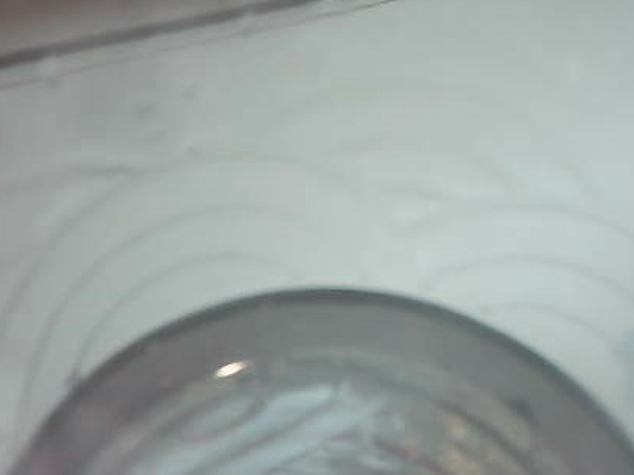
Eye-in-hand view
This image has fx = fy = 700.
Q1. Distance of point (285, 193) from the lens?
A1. about 30.6 cm

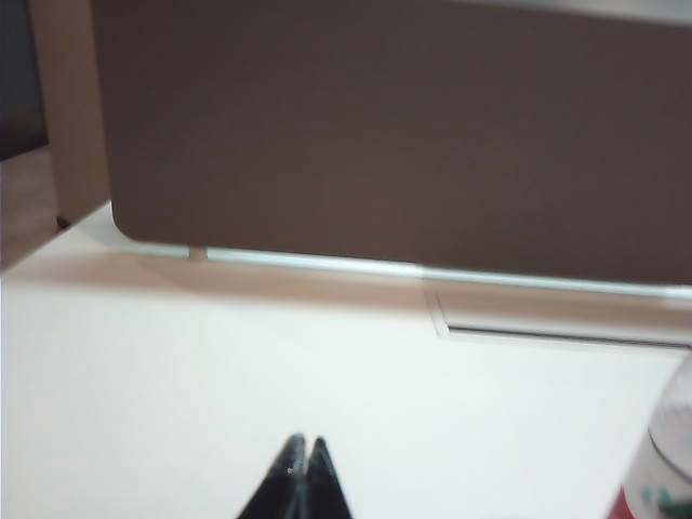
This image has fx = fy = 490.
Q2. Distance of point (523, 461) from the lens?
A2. about 37.4 cm

